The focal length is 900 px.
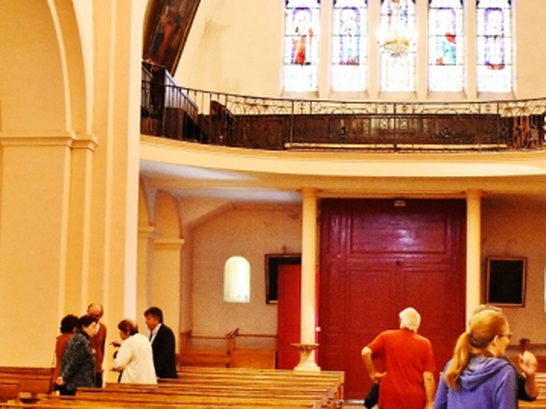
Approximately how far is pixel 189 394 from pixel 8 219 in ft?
13.1

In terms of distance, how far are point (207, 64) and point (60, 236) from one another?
10.7 metres

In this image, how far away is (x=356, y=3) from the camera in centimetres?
2086

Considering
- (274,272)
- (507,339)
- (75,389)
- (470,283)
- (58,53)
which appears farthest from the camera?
(274,272)

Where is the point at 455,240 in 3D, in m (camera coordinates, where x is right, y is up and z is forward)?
(3.61, -0.72, 17.64)

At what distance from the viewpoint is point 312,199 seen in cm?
1687

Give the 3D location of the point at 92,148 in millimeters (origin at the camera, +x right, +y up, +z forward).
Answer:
(-2155, 666, 10910)

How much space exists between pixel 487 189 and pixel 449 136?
2.22 meters

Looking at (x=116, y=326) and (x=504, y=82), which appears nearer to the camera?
(x=116, y=326)

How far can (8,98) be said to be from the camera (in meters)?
10.7

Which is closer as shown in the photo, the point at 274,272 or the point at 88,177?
the point at 88,177

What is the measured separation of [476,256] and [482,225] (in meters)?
2.77

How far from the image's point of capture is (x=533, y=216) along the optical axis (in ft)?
62.7

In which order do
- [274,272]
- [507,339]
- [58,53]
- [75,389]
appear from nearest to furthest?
[507,339], [75,389], [58,53], [274,272]

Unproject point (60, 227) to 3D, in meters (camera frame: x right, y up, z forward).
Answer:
(-2.45, -0.27, 10.52)

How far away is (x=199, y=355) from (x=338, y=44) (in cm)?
773

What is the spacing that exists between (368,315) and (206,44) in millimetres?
7321

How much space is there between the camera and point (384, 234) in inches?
705

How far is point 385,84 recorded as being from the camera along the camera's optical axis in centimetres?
2046

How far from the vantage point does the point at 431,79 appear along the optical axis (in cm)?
2045

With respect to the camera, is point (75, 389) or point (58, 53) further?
point (58, 53)

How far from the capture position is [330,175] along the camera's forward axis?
630 inches

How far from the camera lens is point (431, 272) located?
1771cm
